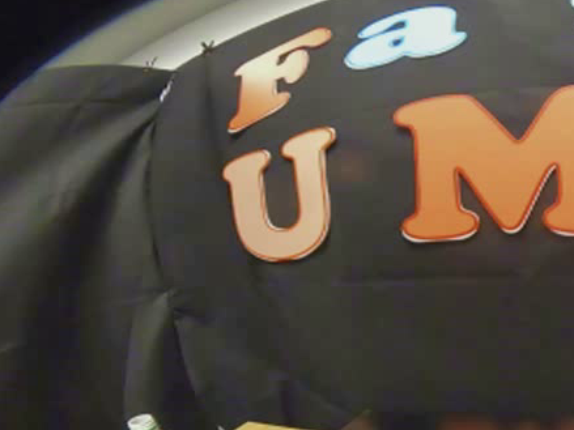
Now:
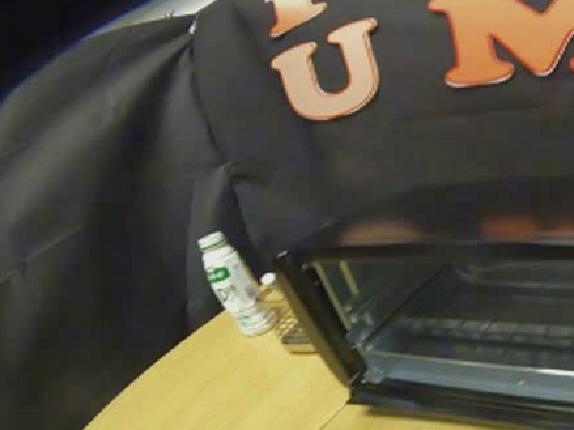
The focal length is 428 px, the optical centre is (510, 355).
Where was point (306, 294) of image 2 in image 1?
out of view
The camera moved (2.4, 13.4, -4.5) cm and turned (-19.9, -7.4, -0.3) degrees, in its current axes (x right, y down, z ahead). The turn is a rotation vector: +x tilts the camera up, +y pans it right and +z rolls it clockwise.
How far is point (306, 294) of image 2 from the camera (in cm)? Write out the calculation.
In image 1: out of view, so can't triangulate
Depth by eye ≈ 31.6 cm
